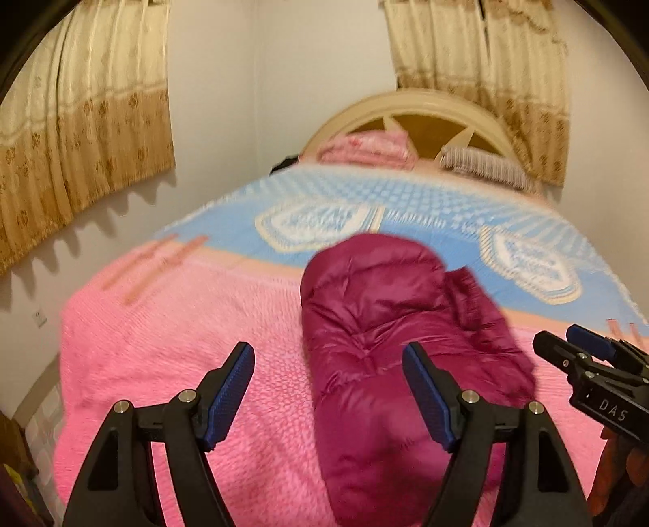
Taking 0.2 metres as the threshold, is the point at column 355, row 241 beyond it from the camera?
yes

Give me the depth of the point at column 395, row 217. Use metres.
0.637 metres

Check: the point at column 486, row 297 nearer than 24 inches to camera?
yes

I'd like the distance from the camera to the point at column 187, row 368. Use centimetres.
25.2 centimetres

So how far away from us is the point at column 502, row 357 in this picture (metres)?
0.180 metres

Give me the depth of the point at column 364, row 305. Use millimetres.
240 millimetres

